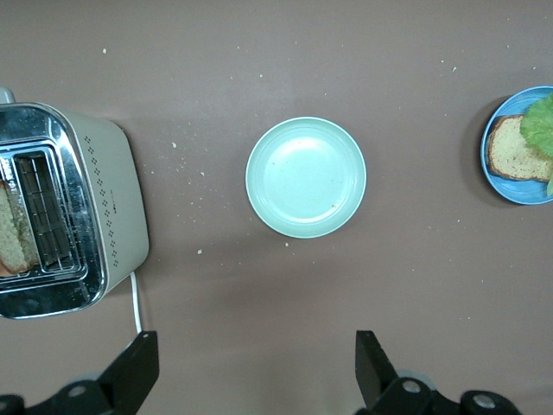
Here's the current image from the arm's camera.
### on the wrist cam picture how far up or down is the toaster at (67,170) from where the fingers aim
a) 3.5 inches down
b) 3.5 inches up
b

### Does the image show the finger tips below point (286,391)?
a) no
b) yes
a

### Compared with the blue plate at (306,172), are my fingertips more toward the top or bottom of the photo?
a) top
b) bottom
b

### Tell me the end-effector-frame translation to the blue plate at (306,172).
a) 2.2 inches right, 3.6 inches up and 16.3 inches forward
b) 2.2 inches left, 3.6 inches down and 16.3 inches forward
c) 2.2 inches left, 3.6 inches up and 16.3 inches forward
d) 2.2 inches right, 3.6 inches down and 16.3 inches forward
a

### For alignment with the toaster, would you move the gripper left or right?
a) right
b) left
b

